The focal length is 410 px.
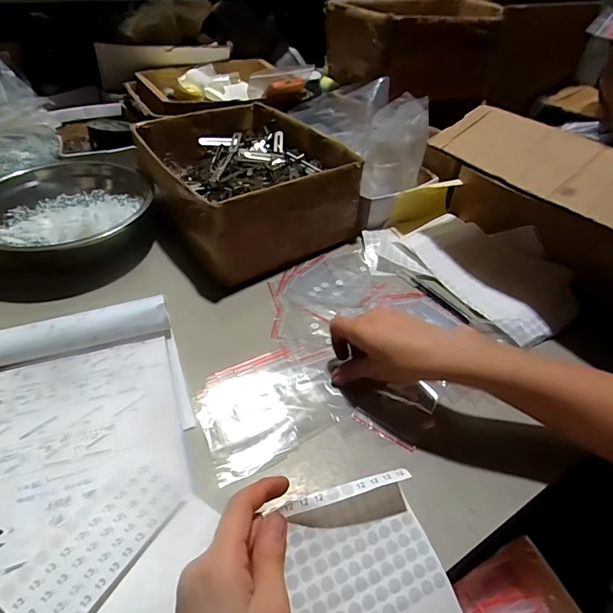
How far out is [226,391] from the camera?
439 millimetres

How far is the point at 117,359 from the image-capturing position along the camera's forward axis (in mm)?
448

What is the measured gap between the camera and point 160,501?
0.337 m

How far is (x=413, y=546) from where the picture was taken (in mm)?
334

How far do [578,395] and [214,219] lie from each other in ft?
1.357

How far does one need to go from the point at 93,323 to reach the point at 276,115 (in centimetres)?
47.9

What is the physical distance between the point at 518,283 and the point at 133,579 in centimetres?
62.5

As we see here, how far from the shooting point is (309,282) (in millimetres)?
581

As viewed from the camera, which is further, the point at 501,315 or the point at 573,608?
the point at 501,315

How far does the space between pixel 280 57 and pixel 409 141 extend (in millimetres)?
553

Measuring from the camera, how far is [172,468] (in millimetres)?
353

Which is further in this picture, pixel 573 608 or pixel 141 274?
pixel 141 274

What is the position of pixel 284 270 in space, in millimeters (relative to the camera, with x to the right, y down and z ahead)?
(-32, -52, 601)

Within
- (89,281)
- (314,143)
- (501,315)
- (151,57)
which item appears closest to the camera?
(501,315)

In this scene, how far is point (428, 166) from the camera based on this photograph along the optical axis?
72.2cm

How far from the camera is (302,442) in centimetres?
40.5

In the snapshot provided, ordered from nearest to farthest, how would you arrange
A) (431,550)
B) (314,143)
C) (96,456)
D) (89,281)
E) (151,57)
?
(431,550) < (96,456) < (89,281) < (314,143) < (151,57)

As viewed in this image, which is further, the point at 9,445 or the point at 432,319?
the point at 432,319

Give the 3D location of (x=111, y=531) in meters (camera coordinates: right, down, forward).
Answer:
(-0.150, 0.173, 0.317)

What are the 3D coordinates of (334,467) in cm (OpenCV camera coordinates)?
(2.6, 15.2, 38.9)

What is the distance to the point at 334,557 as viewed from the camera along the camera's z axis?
1.032 feet

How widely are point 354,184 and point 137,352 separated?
38.1 cm

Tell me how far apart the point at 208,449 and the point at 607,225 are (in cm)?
46.0
